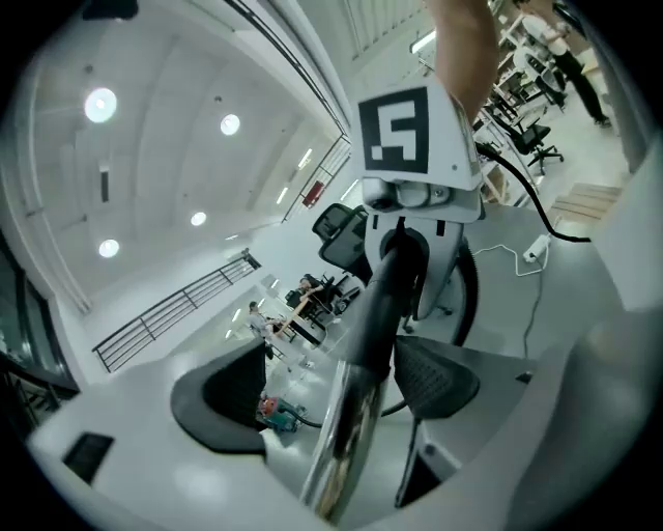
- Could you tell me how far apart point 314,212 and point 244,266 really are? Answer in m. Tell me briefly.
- A straight line from point 314,212 to point 244,266 would be 3.83 m long.
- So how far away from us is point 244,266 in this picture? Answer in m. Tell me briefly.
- The range from the camera to point 244,266 is 6.20 m.
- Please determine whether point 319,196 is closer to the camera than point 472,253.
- No.
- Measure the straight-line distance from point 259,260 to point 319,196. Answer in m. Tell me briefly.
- From point 259,260 to point 319,196 it is 3.70 m.
